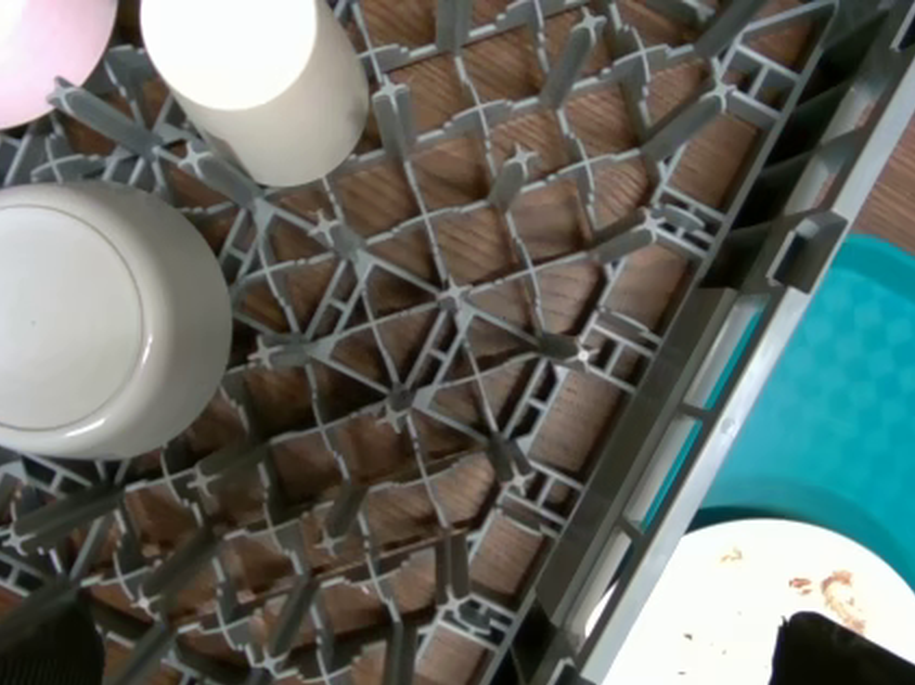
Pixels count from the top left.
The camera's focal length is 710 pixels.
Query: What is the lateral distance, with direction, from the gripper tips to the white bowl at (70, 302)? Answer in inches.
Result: 5.2 in to the left
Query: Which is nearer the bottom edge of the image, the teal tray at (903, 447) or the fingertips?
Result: The fingertips
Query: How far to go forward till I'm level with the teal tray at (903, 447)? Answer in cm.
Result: 23.4 cm
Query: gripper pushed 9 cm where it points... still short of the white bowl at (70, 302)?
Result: Yes
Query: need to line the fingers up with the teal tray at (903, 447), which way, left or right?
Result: Right
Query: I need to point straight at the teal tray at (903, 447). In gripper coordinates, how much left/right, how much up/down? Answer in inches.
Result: 9.2 in to the right / 4.2 in down
